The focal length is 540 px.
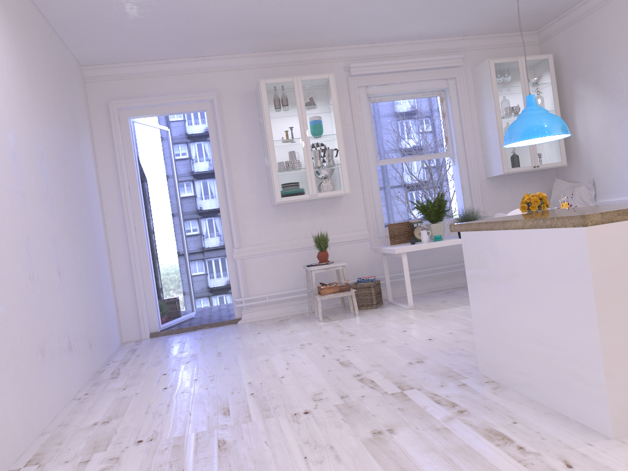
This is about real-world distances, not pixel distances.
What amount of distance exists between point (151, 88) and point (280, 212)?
192cm

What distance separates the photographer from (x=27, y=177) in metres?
3.44

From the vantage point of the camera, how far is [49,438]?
9.68 feet

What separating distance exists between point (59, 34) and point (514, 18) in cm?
470

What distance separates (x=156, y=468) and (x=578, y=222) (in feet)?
6.56

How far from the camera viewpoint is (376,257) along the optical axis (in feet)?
20.7

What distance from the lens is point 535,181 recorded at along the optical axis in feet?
21.9

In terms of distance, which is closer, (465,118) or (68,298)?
(68,298)

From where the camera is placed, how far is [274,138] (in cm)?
570

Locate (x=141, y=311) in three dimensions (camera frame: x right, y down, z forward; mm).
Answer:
(-1840, 814, 5798)

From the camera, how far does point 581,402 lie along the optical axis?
2.18 m

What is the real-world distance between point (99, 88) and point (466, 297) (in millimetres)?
4434

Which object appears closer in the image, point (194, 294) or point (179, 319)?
point (179, 319)

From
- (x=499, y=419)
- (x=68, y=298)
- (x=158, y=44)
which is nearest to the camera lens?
(x=499, y=419)

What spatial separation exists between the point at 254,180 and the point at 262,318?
60.2 inches

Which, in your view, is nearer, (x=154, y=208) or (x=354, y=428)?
(x=354, y=428)

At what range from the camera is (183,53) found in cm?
570

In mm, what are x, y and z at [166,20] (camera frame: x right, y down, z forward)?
(-1308, -1906, 4823)

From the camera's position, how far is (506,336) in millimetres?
2693

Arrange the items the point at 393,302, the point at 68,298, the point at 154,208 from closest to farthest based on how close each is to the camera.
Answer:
1. the point at 68,298
2. the point at 393,302
3. the point at 154,208

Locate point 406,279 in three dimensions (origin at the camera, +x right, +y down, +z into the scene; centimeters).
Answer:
(91, 44, 534)

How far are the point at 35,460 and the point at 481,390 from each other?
2222 millimetres

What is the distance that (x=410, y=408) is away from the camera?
264 centimetres
